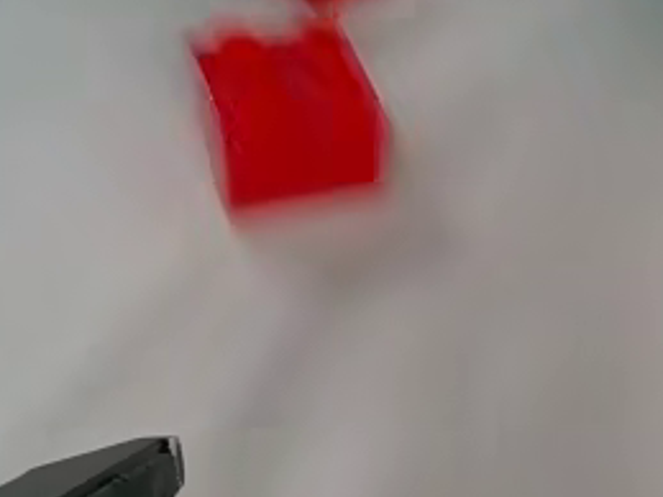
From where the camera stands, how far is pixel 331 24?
0.22m

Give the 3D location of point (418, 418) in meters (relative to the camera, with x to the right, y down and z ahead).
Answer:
(0.016, 0.030, 0.180)

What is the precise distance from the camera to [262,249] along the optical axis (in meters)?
0.20

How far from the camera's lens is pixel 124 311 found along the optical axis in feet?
0.62

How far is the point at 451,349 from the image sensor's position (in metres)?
0.19

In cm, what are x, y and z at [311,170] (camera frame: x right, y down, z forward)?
(-0.3, -1.5, 20.0)

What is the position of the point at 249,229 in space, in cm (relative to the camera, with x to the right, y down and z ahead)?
(-1.5, -0.3, 20.3)

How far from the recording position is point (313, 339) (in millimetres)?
190

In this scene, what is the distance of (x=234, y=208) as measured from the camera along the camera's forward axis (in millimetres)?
202

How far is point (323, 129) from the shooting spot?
196 mm

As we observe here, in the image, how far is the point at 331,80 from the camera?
20.4cm

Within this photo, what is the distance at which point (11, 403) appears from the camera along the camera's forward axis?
174 millimetres
